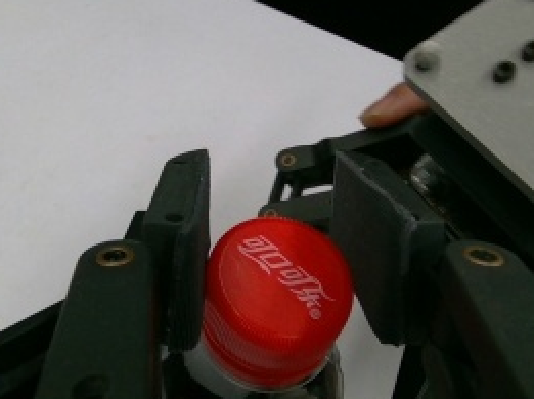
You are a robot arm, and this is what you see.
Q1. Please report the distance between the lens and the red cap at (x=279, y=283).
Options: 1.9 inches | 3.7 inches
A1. 3.7 inches

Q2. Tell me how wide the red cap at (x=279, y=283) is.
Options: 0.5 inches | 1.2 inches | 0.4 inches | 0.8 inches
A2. 1.2 inches

